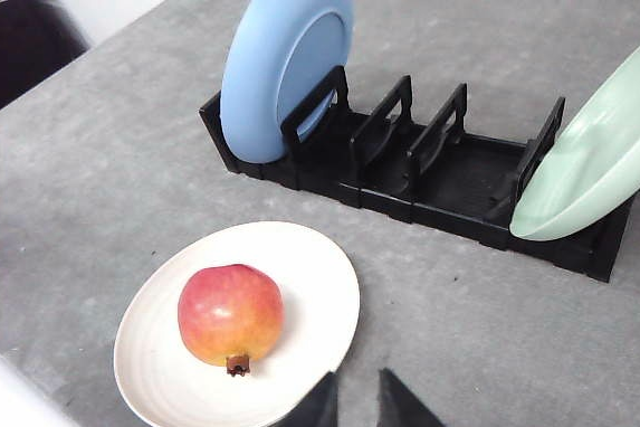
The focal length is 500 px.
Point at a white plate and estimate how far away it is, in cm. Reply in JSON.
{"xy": [187, 397], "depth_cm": 38.6}
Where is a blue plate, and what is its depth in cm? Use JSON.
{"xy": [288, 41], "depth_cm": 41.5}
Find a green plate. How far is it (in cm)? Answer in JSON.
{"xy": [576, 172], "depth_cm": 41.6}
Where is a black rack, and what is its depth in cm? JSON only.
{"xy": [450, 179], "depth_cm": 48.6}
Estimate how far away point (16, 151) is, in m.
0.690
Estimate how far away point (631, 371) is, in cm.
34.3
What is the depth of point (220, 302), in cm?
34.4
